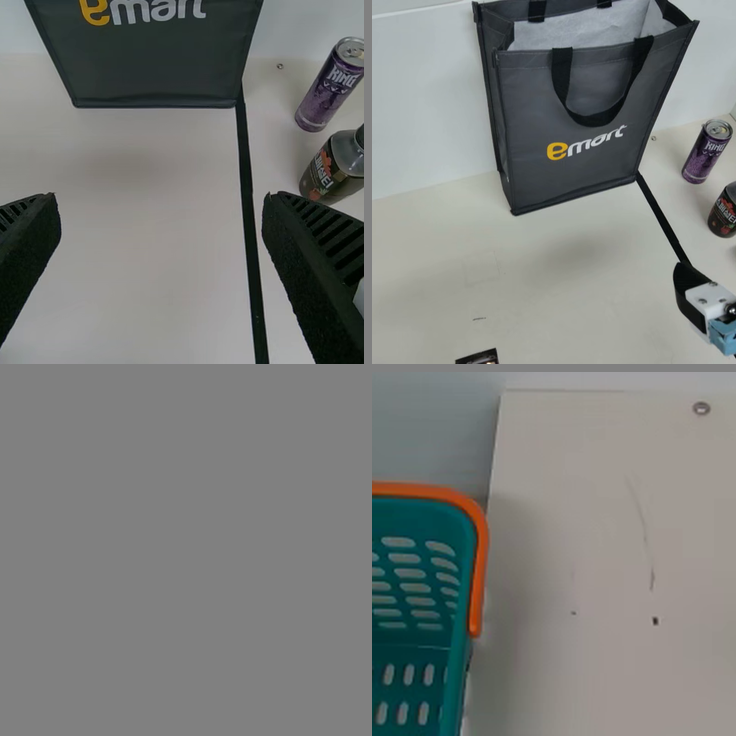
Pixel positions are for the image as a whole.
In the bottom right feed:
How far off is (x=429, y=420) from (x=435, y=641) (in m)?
0.20

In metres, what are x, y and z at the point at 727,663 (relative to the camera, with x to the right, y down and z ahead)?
(0.118, 0.074, 0.473)

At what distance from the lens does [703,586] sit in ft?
1.67

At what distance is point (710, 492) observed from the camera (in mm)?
556

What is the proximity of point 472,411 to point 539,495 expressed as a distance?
0.13 m

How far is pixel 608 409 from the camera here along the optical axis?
24.02 inches

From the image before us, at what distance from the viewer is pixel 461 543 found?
508 mm

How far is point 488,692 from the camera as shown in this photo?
475 mm

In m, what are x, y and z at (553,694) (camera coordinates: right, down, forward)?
(0.000, 0.093, 0.470)

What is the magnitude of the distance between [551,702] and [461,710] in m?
0.07

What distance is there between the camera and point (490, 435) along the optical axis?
0.67 metres

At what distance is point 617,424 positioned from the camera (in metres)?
0.60

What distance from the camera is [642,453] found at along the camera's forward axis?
581mm

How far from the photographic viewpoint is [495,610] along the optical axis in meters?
0.51

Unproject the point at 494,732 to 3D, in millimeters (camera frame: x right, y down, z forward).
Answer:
(-38, 116, 458)

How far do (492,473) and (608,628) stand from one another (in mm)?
164

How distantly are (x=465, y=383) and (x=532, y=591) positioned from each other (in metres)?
0.21
